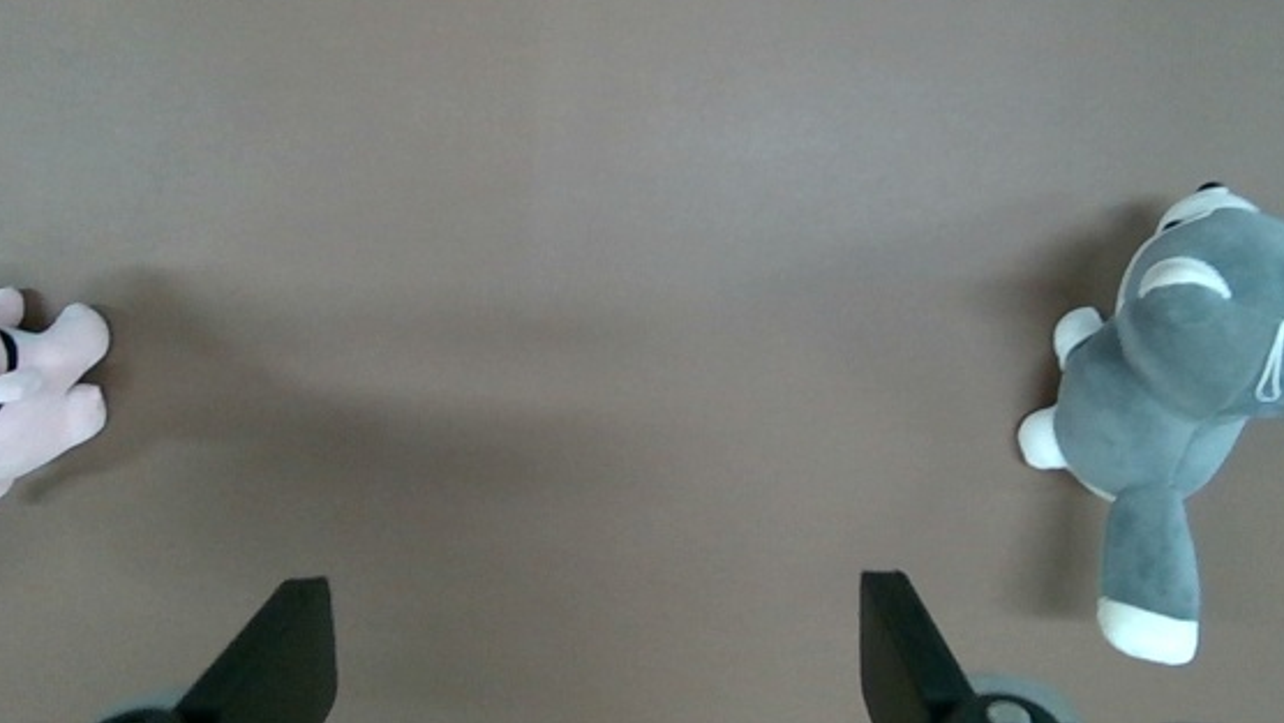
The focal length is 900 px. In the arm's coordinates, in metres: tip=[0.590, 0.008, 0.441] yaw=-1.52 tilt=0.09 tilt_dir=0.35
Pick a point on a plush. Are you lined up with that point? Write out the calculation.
Plush: pixel (1238, 317)
Going straight down, the gripper lands at: (652, 332)
Offset right in the picture ~ 0.305 m
Offset up in the picture ~ 0.022 m
Picture right, in the arm's axes = (cos(yaw), sin(yaw)) = (cos(-1.52), sin(-1.52)) = (0.051, -0.999)
Picture up, in the arm's axes = (-sin(yaw), cos(yaw)) = (0.999, 0.051)
Move = offset right * picture right + offset up * picture up = 0.305 * (0.051, -0.999) + 0.022 * (0.999, 0.051) = (0.038, -0.304) m
Goal = tip + move = (0.590, 0.008) + (0.038, -0.304) = (0.628, -0.296) m
Length of the move = sqrt(0.038**2 + (-0.304)**2) = 0.306 m
Lined up (within 0.02 m)? 0.306 >= 0.02, so no
